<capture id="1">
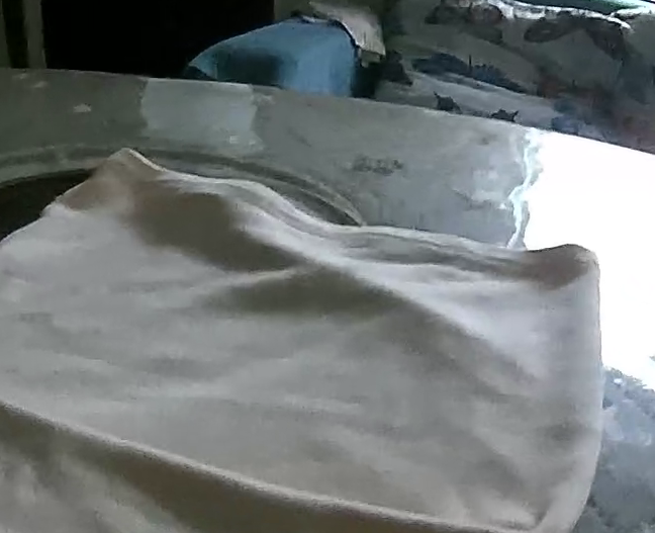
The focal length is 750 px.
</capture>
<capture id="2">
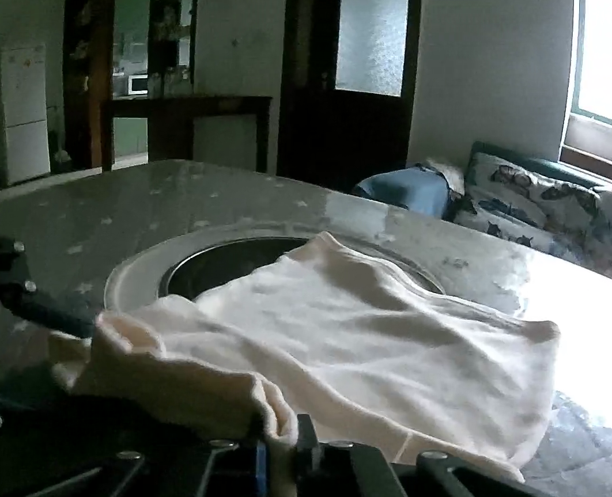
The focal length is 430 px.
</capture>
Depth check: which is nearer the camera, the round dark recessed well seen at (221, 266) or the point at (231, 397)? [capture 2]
The point at (231, 397).
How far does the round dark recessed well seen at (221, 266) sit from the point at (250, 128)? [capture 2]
245.9 cm.
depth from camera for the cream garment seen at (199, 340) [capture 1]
28.2 cm.
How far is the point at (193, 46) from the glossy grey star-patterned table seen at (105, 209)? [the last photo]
276.5 cm.
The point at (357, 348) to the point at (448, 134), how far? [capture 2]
199.8 cm.
